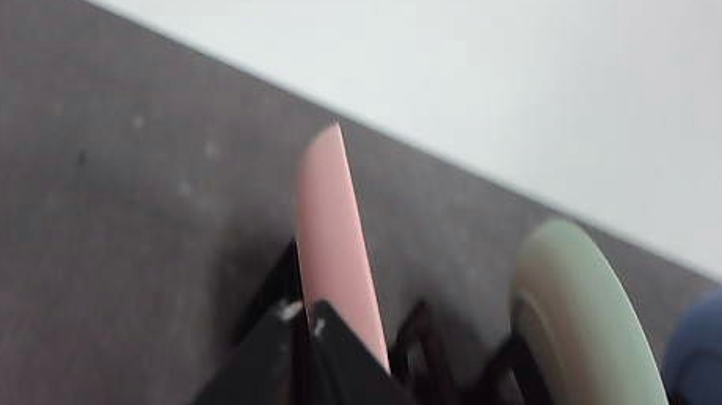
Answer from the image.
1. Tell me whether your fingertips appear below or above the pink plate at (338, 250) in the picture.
Below
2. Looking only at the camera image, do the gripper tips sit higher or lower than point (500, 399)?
Higher
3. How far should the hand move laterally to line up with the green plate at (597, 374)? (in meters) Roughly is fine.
0.13 m to the right
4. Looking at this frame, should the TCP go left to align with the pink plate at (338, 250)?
No
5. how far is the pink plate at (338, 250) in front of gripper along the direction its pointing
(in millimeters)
141 mm
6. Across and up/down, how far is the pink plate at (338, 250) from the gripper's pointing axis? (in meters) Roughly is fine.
0.01 m to the right, 0.06 m down
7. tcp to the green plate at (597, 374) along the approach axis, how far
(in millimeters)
161 mm
